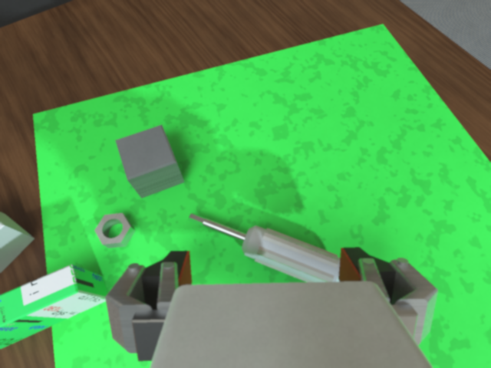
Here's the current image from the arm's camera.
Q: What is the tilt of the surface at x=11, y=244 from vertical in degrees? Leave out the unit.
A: 0
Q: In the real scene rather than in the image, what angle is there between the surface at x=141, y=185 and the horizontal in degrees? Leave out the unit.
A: 90
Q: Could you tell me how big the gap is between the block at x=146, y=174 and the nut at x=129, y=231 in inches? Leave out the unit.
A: 0.6
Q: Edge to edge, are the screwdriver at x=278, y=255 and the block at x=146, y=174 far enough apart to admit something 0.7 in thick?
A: Yes
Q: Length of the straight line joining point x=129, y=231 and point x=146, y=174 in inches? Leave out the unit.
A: 1.5
